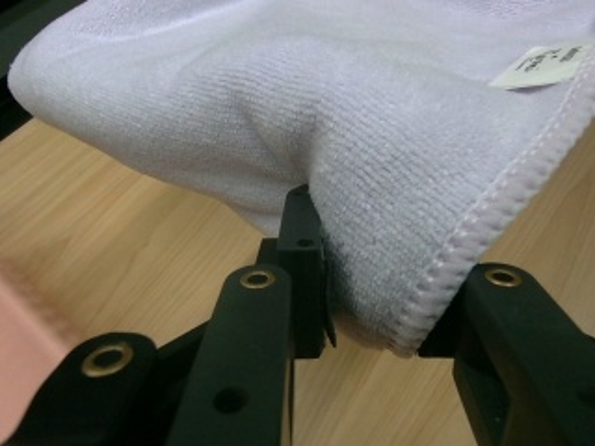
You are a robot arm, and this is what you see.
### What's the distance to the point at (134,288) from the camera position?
27.0 cm

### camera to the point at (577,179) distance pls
23.7 cm

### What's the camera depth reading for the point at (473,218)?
7.3 cm

